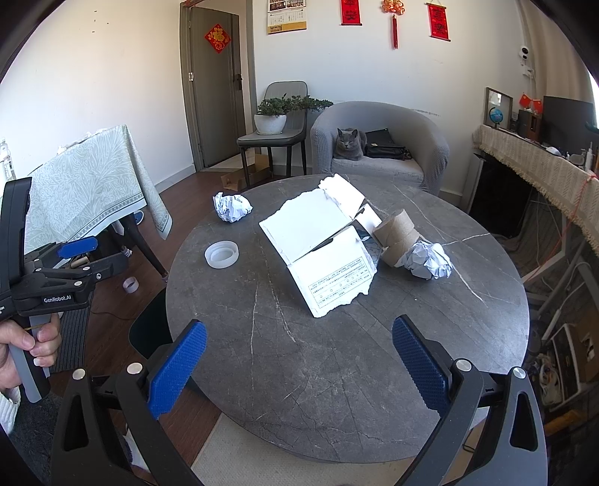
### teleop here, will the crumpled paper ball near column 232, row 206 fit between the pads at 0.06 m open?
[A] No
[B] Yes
[B] Yes

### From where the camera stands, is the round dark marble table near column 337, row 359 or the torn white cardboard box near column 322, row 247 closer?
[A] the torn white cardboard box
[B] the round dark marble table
[B] the round dark marble table

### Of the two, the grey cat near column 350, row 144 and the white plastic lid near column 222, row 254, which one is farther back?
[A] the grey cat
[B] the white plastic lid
[A] the grey cat

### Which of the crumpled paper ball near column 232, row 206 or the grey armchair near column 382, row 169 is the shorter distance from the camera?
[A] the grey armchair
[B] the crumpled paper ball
[B] the crumpled paper ball

